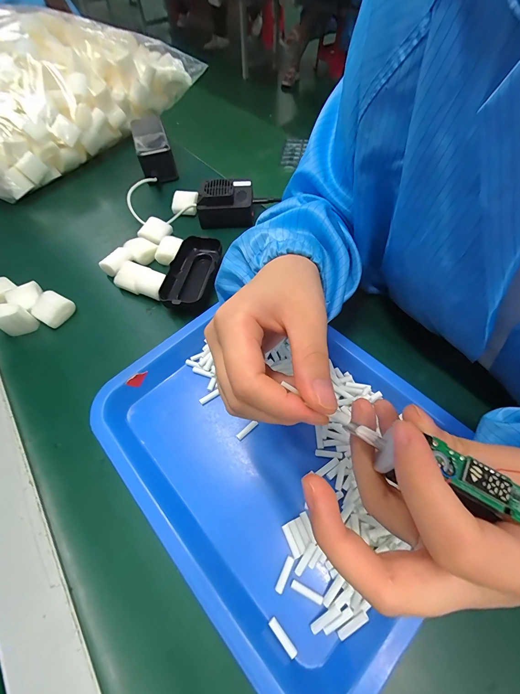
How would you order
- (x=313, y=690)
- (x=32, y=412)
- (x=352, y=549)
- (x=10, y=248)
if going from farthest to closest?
(x=10, y=248) > (x=32, y=412) > (x=313, y=690) > (x=352, y=549)

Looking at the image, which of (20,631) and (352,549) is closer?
(352,549)

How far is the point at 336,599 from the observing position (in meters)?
0.198

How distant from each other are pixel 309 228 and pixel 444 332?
14.5cm

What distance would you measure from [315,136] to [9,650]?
0.467 metres

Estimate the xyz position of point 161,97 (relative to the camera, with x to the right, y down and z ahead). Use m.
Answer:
(-0.191, -0.486, 0.568)

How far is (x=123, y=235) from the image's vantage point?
0.557 m

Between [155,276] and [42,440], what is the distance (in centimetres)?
20.5

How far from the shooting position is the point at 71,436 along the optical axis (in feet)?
0.921

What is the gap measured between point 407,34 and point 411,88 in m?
0.026

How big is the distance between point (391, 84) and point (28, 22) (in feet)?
2.108

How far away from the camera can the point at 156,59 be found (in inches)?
22.08

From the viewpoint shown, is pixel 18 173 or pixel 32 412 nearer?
pixel 32 412

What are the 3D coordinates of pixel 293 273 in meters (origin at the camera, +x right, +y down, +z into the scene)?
(0.020, -0.043, 0.172)

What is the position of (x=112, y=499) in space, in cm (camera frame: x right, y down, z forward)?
(-12.7, 13.2, 25.2)

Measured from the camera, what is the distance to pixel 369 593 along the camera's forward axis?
0.101 metres

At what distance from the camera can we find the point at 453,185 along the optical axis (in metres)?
0.187

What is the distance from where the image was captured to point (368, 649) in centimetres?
17.6

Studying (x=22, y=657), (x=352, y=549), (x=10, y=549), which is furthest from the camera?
(x=10, y=549)

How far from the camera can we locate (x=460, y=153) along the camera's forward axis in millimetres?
176

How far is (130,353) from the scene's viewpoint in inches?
13.68

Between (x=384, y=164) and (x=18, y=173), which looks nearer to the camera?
(x=384, y=164)
